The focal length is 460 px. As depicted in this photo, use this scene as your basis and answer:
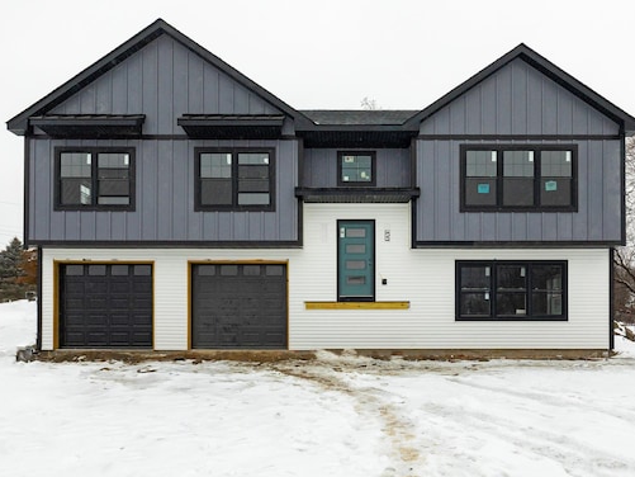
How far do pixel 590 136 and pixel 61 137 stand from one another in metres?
14.5

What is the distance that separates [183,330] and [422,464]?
8912mm

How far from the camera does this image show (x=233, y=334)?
12909 mm

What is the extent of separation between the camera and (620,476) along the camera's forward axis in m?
5.17

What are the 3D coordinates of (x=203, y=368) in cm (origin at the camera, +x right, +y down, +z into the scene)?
(-281, 321, 1143)

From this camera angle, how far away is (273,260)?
12855mm

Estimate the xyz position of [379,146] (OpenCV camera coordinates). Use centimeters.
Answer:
(185, -272, 1345)

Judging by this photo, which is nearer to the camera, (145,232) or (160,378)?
(160,378)

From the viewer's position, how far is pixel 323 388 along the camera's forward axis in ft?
30.4

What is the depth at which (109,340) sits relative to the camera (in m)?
13.0

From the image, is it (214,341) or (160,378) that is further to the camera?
(214,341)

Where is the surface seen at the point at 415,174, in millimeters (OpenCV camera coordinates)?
(2702, -1767, 12483)

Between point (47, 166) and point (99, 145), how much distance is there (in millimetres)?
1488

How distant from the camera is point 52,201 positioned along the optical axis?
1268 centimetres

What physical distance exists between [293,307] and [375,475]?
7.73 metres

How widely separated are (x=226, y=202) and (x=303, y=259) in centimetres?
264

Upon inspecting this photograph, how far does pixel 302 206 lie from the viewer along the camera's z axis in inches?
496

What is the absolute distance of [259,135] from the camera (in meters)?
12.5

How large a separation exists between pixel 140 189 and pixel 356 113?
7.57 m

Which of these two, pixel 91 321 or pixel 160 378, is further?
pixel 91 321

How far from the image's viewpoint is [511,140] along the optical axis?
12.3m
